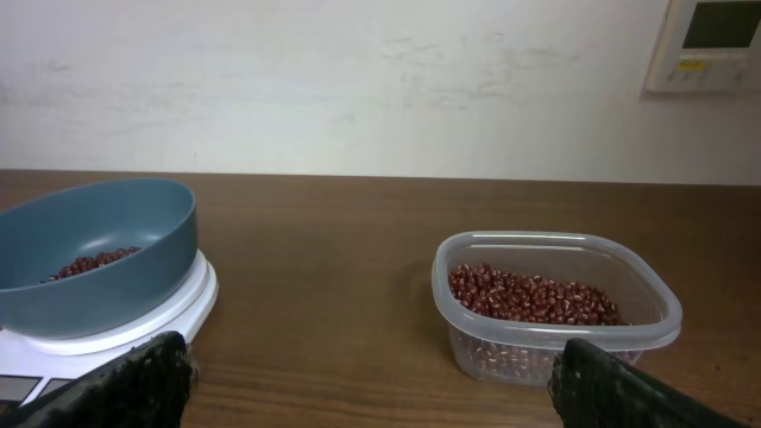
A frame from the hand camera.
The arm's lateral step to align the jaws with the scale at (41, 362) is 24.8cm left.
Viewed through the wrist-mounted camera, the scale at (41, 362) is displaced vertically from the gripper's boresight by 14.5cm down.
Depth-wise, along the approach, the scale at (41, 362) lies in front of the fingers by 13.7cm.
Depth-wise, along the approach, the blue bowl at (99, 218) lies in front of the fingers by 26.1cm.
The arm's lateral step to align the jaws with the blue bowl is 27.0cm left.
